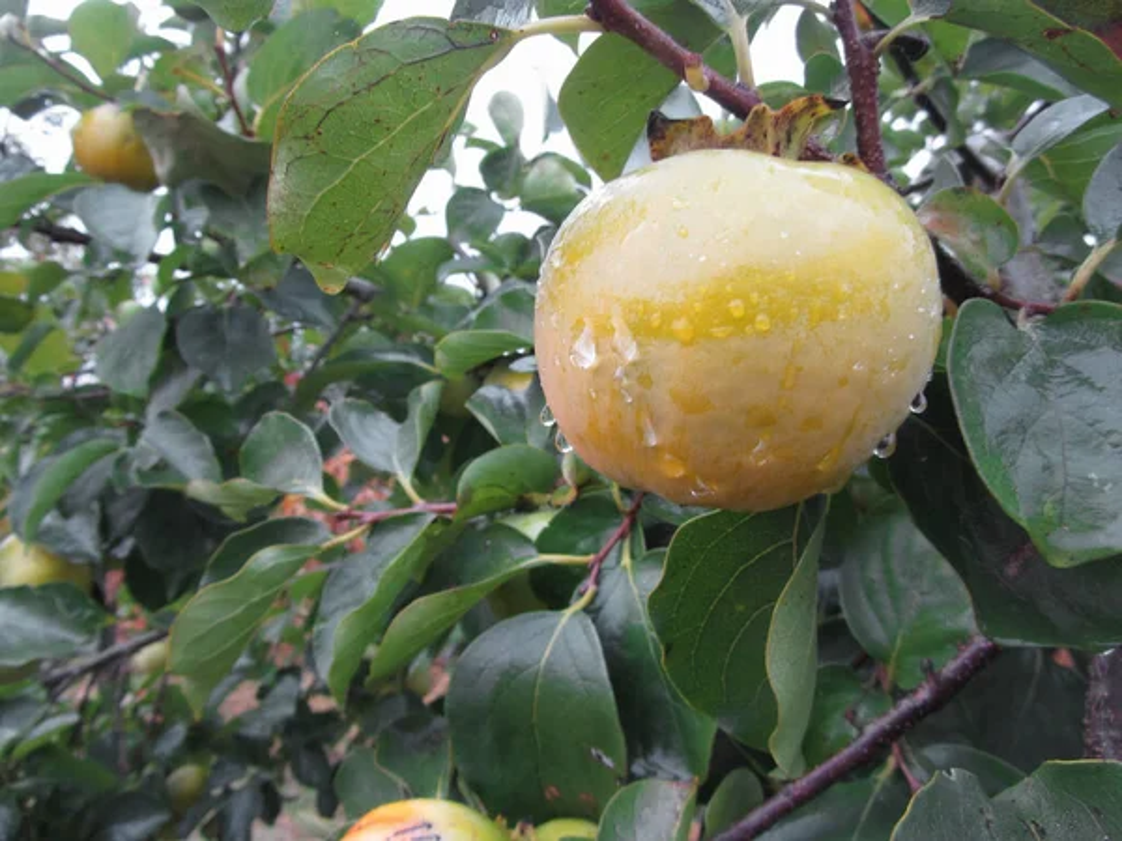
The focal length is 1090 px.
> From this vantage point, how far off is the leaf with spots at [371, 137]? Answer in cm.
19.8
> Checking: how far is pixel [788, 357] from my camera right now? Answer in cm.
17.7
> I want to know how far the thin twig at [101, 658] is from the camera. Answer in cm.
51.2
> I need to know which of the green leaf at [745, 623] and pixel [309, 98] is farther from the camera.
green leaf at [745, 623]
> Which has the larger depth value, pixel [107, 163] or pixel [833, 210]?
pixel [107, 163]
> What is the direct line distance between the leaf with spots at [371, 137] and the thin twig at [101, 658]? Answer in cm.
39.8
> What's the as-the-crow-flies distance from pixel [309, 98] to the green leaf at [745, 623]? Answer in cm.
14.2
